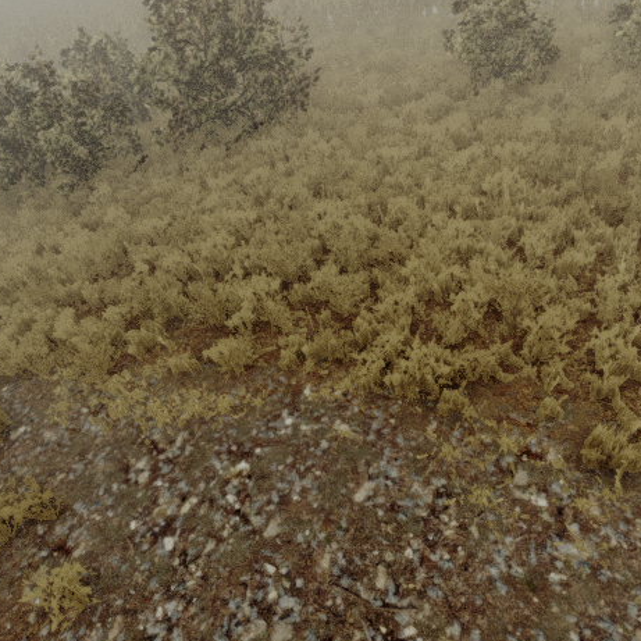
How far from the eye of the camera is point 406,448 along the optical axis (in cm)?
478

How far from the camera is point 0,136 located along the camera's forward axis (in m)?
10.7

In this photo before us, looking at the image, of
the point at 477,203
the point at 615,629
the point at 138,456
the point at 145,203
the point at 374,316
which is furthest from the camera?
the point at 145,203

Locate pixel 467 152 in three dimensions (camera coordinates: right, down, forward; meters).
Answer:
(2.61, -2.98, 8.11)

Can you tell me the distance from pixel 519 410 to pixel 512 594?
1.87 m

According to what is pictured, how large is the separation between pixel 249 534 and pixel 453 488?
6.89 ft

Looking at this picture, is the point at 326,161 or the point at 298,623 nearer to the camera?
the point at 298,623

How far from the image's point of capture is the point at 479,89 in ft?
34.7

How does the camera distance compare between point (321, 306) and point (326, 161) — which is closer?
point (321, 306)

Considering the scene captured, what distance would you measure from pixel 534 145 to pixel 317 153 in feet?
13.8

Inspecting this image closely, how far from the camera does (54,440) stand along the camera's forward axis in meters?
5.73

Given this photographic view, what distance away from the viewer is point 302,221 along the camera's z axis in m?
7.58

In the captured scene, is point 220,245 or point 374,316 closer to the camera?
point 374,316

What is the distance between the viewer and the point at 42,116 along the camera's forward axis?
972cm

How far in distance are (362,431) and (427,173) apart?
5.50 meters

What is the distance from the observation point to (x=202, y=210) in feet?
30.2

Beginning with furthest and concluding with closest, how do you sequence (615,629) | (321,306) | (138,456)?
(321,306), (138,456), (615,629)

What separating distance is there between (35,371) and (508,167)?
773 cm

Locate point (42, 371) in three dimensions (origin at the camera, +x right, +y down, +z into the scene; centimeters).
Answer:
(-419, 78, 660)

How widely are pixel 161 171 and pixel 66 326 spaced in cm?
522

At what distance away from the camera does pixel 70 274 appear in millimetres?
8087

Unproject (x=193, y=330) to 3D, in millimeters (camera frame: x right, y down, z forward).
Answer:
(-1958, 161, 6824)

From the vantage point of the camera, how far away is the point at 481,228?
22.1 ft
